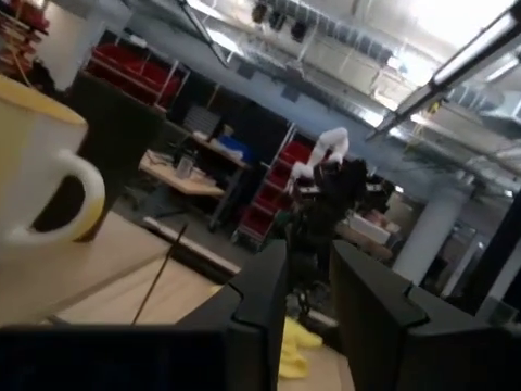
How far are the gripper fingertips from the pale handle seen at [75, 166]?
163 millimeters
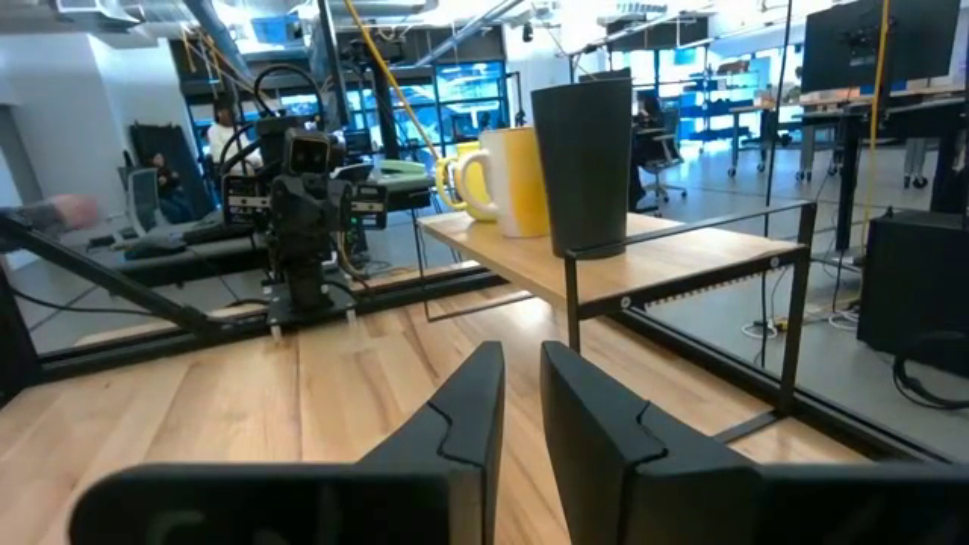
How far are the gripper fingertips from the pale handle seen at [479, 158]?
376 millimeters
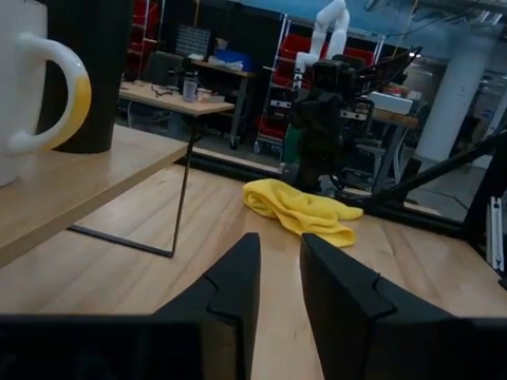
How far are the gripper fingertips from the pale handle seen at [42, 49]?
165 millimeters
